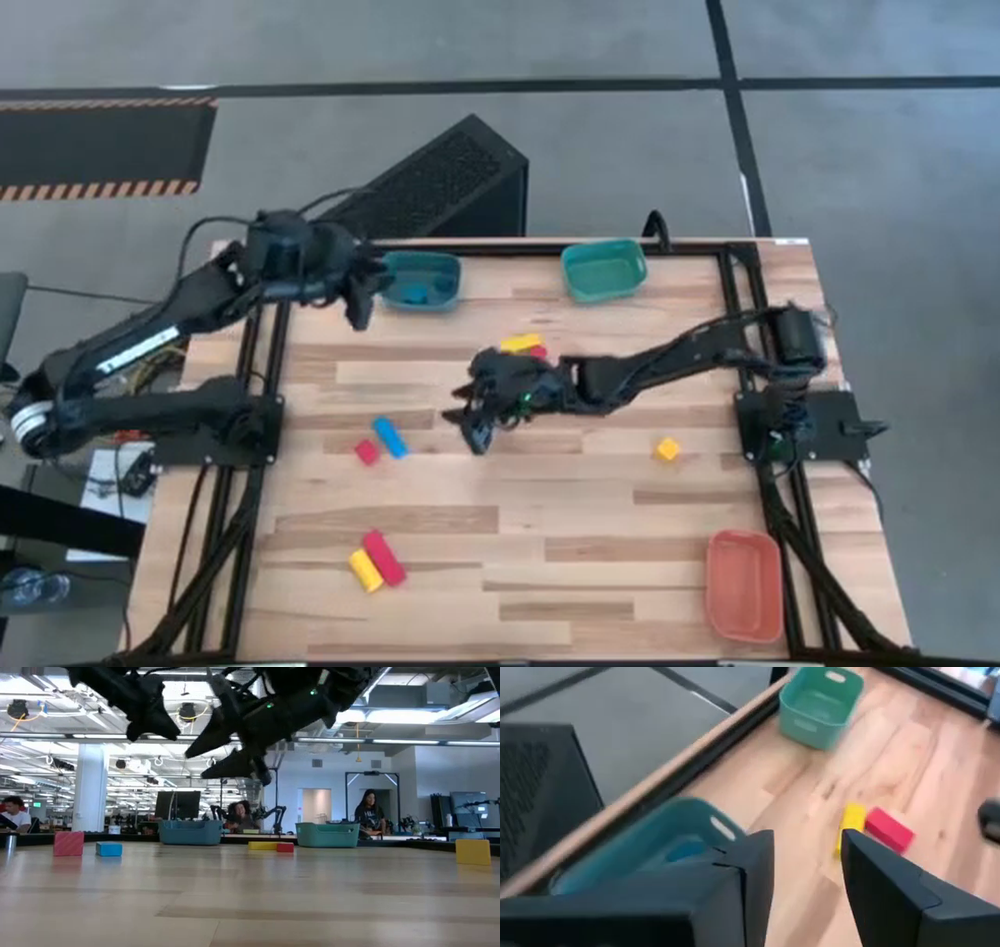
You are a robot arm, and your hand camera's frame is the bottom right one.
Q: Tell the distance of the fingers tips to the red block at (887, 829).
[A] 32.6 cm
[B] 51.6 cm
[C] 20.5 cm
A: [A]
